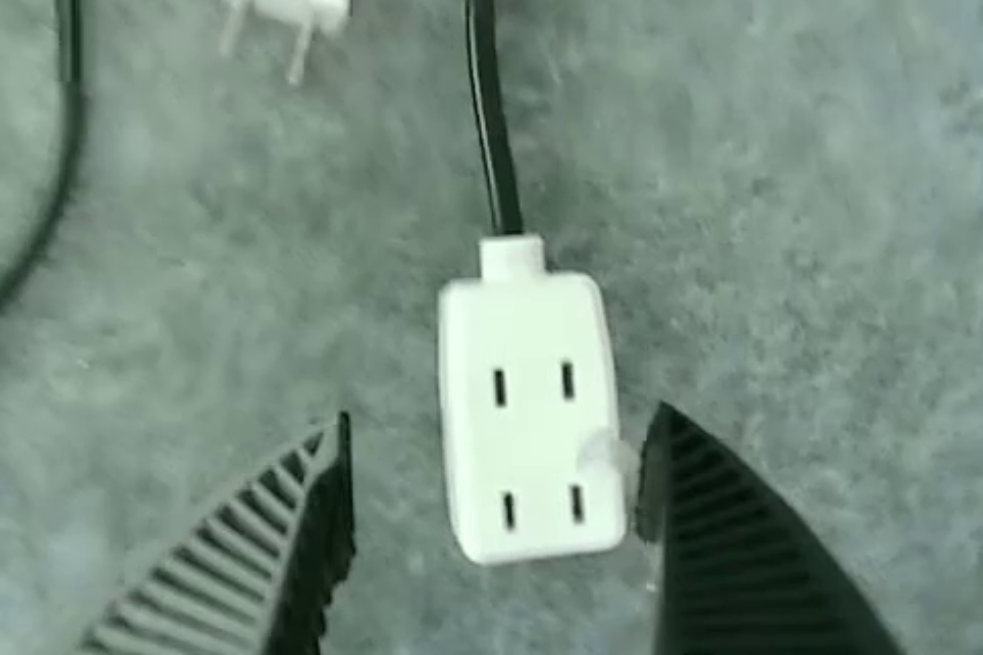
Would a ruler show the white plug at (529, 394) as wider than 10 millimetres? yes
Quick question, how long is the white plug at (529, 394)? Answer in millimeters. It measures roughly 56 millimetres.
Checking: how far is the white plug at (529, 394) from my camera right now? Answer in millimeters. Depth: 158 millimetres.
